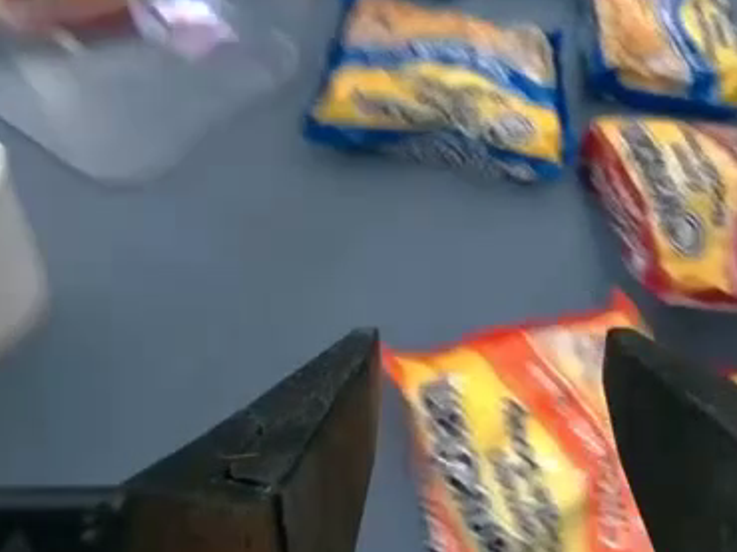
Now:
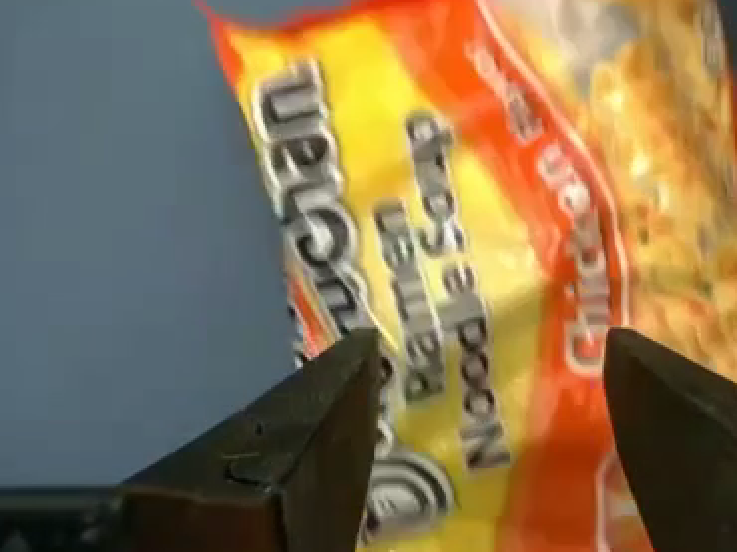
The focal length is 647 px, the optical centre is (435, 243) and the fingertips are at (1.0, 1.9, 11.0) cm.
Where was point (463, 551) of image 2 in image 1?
out of view
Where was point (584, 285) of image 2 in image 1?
[608, 497]
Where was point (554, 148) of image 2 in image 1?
[580, 417]
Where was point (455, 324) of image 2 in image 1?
[542, 519]
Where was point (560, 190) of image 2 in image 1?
[587, 441]
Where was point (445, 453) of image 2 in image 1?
out of view
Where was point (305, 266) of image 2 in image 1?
[449, 486]
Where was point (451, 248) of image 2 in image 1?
[533, 474]
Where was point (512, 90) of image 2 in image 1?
[554, 386]
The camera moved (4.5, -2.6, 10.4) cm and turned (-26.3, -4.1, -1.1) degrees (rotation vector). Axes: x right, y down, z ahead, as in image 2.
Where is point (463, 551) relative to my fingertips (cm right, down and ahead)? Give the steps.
In image 1: out of view, so can't triangulate
Depth by eye ≈ 12.0 cm
Right of the camera = (x − centre x) × depth / focal length = (463 − 435) × 12.0 / 647 = 0.5 cm
Down from the camera = (y − centre y) × depth / focal length = (551 − 243) × 12.0 / 647 = 5.7 cm
Offset = (right, down, depth) − fingertips = (0.5, 5.7, 12.0) − (1.0, 1.9, 11.0) = (-0.5, 3.8, 1.0) cm
Between the fingers? no
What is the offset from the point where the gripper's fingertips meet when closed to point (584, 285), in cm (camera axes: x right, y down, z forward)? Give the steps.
In image 1: (608, 497)
Lens distortion: small
Corrected for the turn = (608, 497) rotated by (26.3, 4.1, 1.1) degrees = (644, 193)
Parallax in y = 193 − 285 = -92 px
Pixels from centre = 193 − 243 = -50 px
Depth = (focal length × move down − pixels from centre × move ahead) / parallax = (647 × (-2.6) − (-50) × 10.4) / (-92) = (-1682.2 − (-520)) / (-92) = -1162.2 / (-92) = 12.6 cm
Right of the camera = (x − centre x) × depth / focal length = (584 − 435) × 12.6 / 647 = 2.9 cm
Down from the camera = (y − centre y) × depth / focal length = (285 − 243) × 12.6 / 647 = 0.8 cm
Offset = (right, down, depth) − fingertips = (2.9, 0.8, 12.6) − (1.0, 1.9, 11.0) = (1.9, -1.1, 1.6) cm
Between the fingers? no
